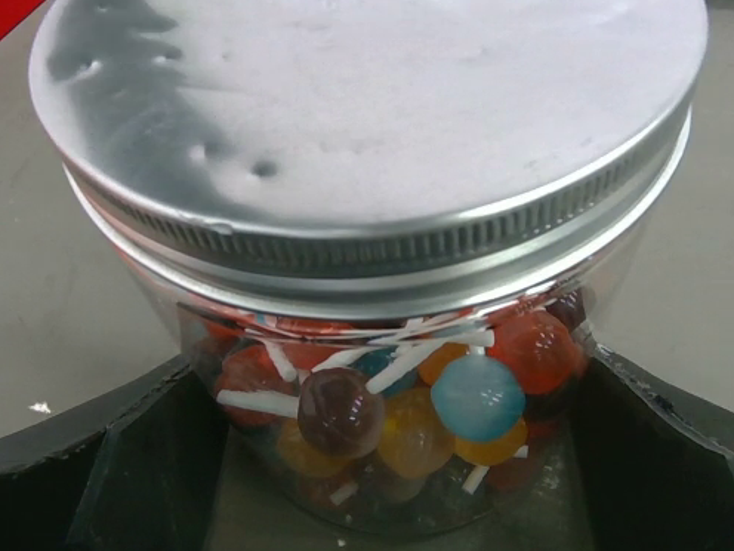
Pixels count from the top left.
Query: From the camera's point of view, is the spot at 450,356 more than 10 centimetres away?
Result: no
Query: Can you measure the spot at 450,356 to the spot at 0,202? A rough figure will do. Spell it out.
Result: twenty centimetres
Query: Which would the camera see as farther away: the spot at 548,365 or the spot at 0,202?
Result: the spot at 0,202
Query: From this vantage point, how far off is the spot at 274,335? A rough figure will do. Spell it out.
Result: seven centimetres
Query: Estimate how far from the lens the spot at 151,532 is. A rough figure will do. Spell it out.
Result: ten centimetres
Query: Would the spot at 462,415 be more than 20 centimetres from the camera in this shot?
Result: no
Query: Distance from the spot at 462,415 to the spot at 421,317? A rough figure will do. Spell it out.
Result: three centimetres
